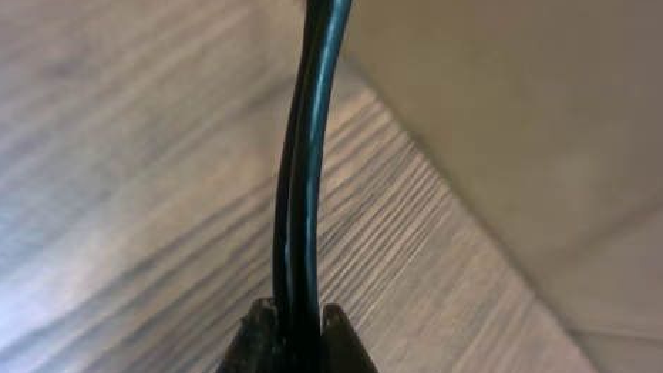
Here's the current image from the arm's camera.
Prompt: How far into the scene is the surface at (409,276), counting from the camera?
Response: Somewhere near 23.7 centimetres.

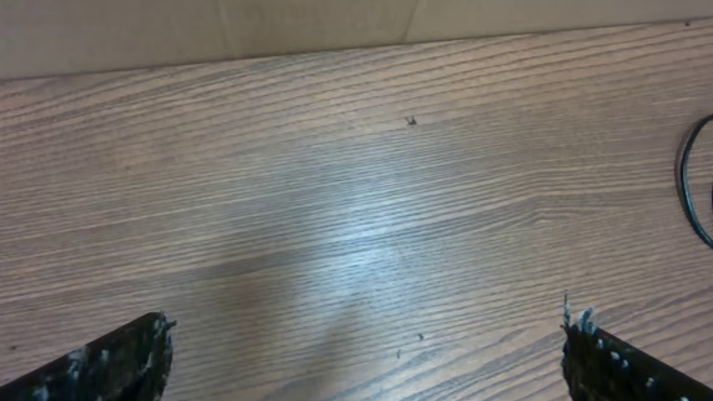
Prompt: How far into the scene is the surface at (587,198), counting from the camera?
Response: Somewhere near 34.5 centimetres.

